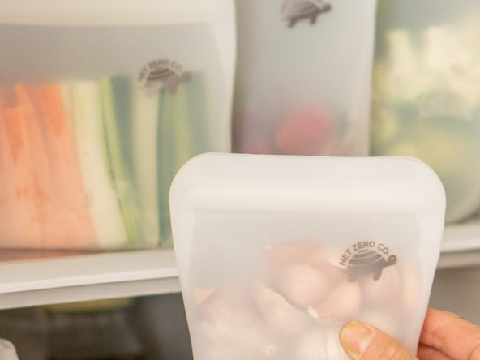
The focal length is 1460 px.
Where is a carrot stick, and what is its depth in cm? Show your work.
Position in the image: (64, 165)
Endpoints: (45, 85), (83, 247)
Size in pixels = √((83 - 45)² + (247 - 85)²) = 166 px
Real size ≈ 9.1 cm
Depth = focal length × real size / size in pixels = 1460 × 9.1 / 166 = 80.0 cm
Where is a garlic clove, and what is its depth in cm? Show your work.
Position in the image: (225, 315)
Endpoints: (196, 323), (255, 308)
Size in pixels = √((255 - 196)² + (323 - 308)²) = 61 px
Real size ≈ 3.0 cm
Depth = focal length × real size / size in pixels = 1460 × 3.0 / 61 = 71.8 cm
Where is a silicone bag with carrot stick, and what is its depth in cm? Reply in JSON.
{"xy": [86, 100], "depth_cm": 79.7}
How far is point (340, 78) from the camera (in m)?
0.840
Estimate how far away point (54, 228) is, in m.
0.807
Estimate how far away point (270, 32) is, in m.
0.845
